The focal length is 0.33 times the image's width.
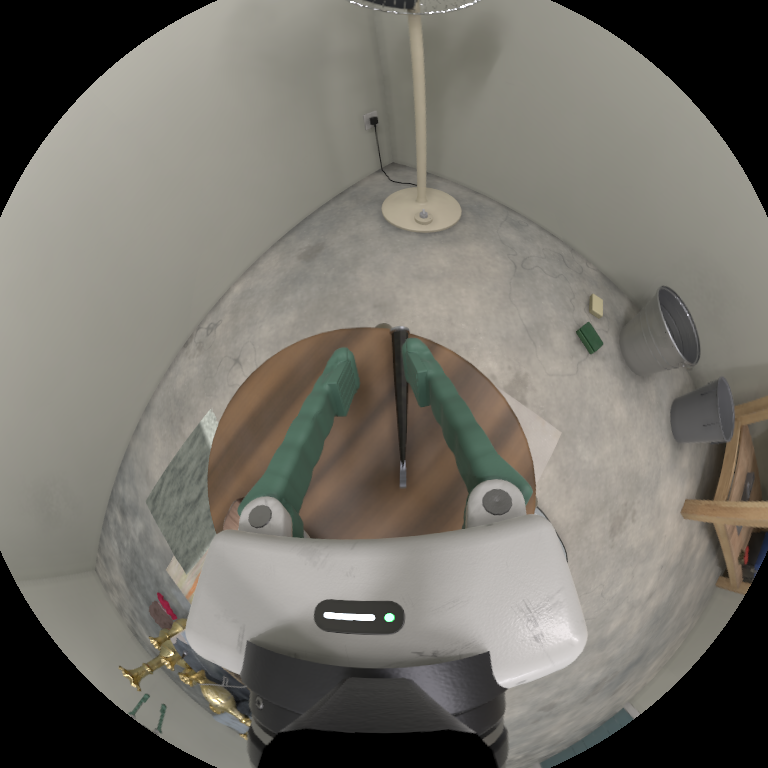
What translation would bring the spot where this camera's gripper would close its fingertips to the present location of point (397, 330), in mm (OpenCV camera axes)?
(14, -32, 34)

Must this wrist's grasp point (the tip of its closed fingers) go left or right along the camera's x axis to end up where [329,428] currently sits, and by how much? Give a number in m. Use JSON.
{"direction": "left", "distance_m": 0.027}

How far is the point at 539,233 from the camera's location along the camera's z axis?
0.778 metres

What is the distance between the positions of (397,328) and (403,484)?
12.8 centimetres

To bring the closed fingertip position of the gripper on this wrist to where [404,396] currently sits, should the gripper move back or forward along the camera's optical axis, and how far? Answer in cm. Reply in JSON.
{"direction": "forward", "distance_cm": 2.4}

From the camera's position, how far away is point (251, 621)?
3.3 cm

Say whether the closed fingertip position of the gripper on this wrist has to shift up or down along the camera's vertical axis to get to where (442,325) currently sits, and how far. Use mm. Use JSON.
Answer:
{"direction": "up", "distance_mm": 158}

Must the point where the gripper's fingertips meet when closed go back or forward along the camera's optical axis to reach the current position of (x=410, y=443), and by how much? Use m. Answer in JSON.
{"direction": "forward", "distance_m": 0.024}

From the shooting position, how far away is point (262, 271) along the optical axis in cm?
85.1

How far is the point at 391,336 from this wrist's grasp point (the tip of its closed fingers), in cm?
5.0

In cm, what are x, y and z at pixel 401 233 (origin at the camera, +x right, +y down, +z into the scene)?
(6.5, -55.9, 82.2)

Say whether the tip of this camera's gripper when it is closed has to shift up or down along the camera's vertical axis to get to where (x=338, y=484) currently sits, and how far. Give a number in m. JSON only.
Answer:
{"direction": "down", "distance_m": 0.097}

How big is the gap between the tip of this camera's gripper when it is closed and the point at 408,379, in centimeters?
2.3

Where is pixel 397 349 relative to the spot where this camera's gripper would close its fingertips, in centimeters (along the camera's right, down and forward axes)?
(1.4, -1.5, 3.1)

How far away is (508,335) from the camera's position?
0.685 m

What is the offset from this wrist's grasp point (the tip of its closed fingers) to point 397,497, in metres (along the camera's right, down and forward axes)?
(0.014, 0.105, 0.014)

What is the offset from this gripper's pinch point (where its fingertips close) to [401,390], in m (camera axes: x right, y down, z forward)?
(0.017, 0.019, 0.024)

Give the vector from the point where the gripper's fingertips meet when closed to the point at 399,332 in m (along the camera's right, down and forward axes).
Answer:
(0.016, -0.030, 0.033)
